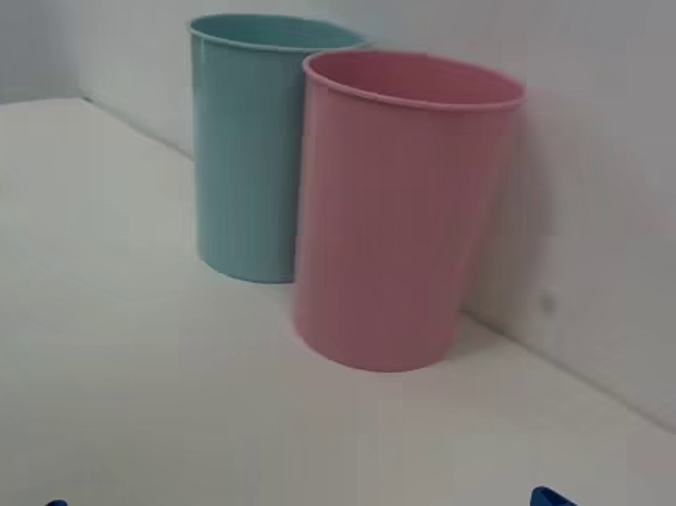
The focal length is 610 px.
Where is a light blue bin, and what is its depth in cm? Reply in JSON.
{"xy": [247, 89], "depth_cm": 50.7}
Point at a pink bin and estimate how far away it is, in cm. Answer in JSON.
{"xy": [397, 188], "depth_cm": 42.4}
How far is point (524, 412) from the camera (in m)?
0.487
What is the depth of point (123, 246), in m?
0.645
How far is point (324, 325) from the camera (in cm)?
51.0
